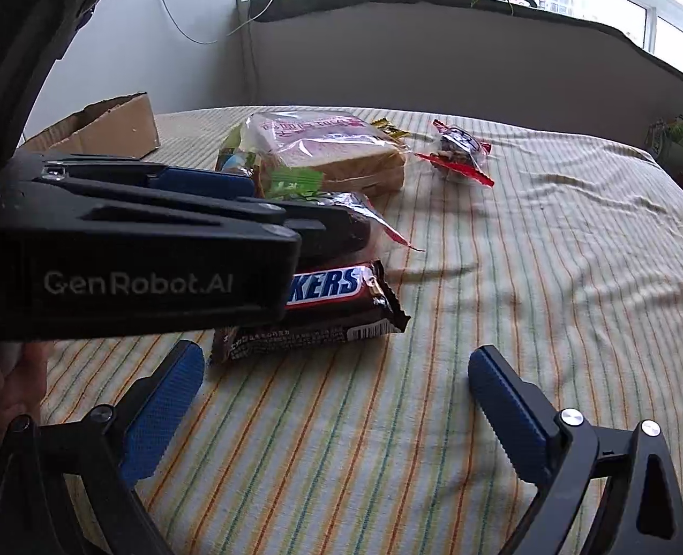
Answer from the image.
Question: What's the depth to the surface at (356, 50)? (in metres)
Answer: 0.625

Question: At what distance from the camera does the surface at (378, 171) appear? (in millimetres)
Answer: 195

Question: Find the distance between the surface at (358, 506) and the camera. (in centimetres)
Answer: 8.4

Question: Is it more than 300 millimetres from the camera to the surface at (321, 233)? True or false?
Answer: false

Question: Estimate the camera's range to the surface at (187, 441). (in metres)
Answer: 0.097

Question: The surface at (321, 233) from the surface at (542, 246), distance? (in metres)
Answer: 0.140

